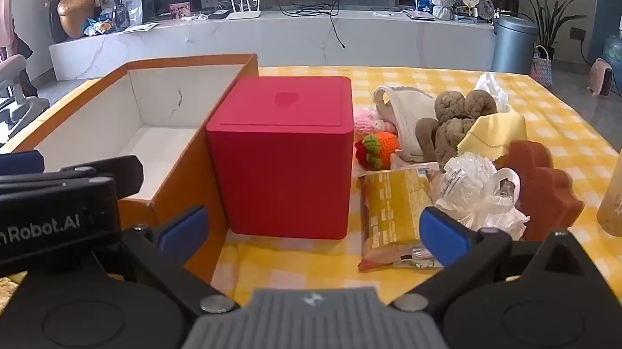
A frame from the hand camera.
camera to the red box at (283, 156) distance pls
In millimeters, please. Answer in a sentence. In this image, the depth of the red box at (283, 156) is roughly 245 mm.
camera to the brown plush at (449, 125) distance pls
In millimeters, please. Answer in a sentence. In this image, the depth of the brown plush at (449, 125) is roughly 357 mm.
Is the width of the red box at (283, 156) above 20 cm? No
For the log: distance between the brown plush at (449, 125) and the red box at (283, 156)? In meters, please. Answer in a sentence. Measured point to point, the brown plush at (449, 125) and the red box at (283, 156) are 0.212 m apart.
